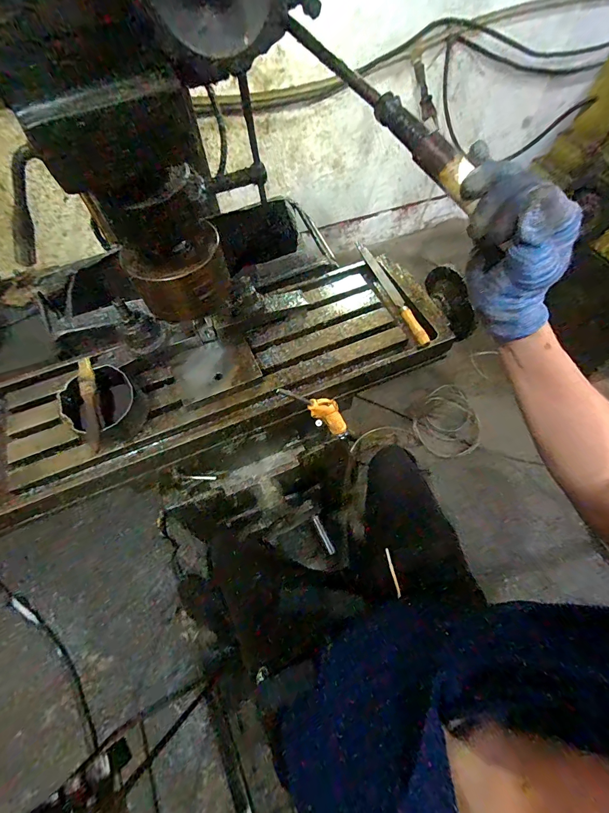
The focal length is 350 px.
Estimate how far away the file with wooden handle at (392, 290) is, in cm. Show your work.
Edges: (358, 243), (426, 345)
Physical size across the line of sight ≈ 22.9 cm
Apparent size = √((426 − 358)² + (345 − 243)²) = 123 px
Depth = focal length × physical size / apparent size = 350 × 22.9 / 123 = 65.2 cm
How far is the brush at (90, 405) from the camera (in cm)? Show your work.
Edges: (86, 357), (94, 452)
Physical size across the line of sight ≈ 13.7 cm
Apparent size = √((94 − 86)² + (452 − 357)²) = 95 px
Depth = focal length × physical size / apparent size = 350 × 13.7 / 95 = 50.5 cm
